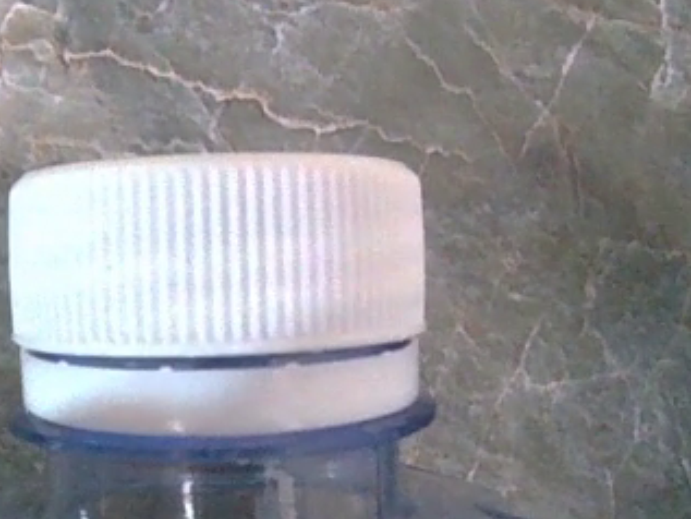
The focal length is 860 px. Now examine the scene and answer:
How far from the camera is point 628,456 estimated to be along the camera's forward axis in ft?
0.386

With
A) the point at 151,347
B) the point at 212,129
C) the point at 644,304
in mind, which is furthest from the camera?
the point at 644,304

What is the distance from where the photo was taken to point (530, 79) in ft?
0.366

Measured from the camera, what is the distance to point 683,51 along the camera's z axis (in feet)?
0.394

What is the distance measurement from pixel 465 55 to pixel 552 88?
13mm

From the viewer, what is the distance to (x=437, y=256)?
107mm

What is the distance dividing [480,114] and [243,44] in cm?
3.1

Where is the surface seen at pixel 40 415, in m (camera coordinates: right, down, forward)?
(-0.028, 0.014, 0.076)

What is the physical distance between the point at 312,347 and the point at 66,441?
24mm

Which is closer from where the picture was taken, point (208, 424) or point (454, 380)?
point (208, 424)

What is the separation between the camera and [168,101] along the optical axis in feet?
0.309

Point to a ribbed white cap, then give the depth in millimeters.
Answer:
[216, 249], 71 millimeters

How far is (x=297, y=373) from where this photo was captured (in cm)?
7.4

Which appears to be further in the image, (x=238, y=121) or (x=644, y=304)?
(x=644, y=304)

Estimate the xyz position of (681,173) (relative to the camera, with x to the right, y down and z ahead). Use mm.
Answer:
(43, -11, 120)

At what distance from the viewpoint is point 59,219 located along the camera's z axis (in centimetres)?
7.2

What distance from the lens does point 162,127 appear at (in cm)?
9.4

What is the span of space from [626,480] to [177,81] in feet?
0.254
